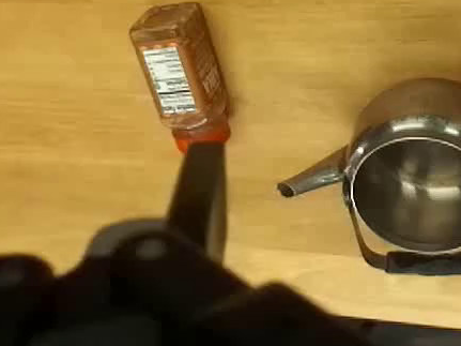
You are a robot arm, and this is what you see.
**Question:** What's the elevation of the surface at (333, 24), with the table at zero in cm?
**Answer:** 0.0 centimeters

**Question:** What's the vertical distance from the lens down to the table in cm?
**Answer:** 49.5 centimeters

